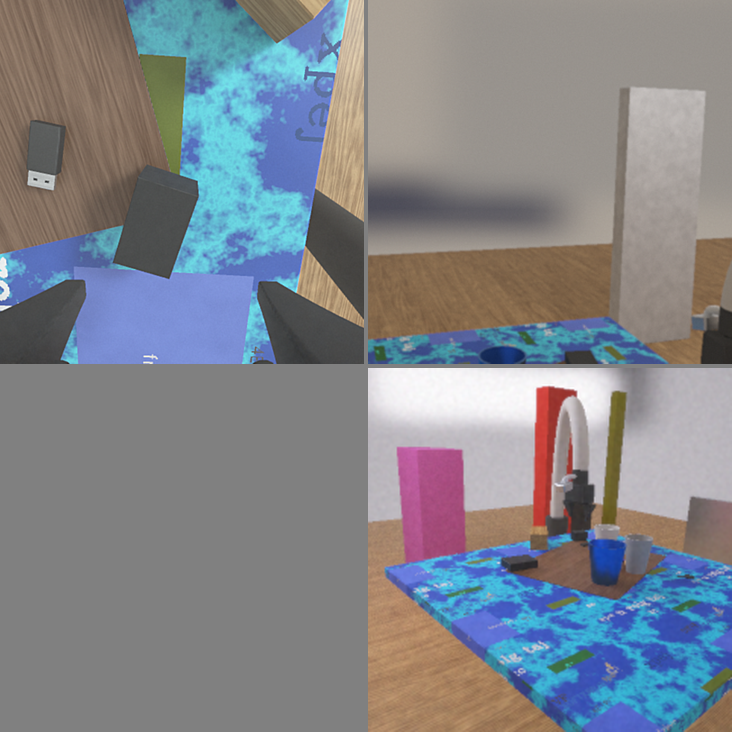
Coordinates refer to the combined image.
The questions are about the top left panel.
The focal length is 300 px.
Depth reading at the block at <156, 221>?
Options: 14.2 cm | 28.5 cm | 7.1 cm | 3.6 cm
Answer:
14.2 cm
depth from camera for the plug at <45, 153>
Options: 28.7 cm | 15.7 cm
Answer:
15.7 cm
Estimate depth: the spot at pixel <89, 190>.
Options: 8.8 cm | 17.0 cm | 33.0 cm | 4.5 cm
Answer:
17.0 cm
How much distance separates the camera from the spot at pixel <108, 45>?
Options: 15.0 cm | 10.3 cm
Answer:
15.0 cm
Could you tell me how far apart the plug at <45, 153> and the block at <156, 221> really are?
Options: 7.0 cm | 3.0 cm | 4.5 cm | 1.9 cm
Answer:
7.0 cm
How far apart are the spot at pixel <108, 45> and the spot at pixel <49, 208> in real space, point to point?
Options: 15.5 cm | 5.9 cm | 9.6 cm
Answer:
9.6 cm
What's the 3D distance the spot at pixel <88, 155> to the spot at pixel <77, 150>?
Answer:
0.6 cm
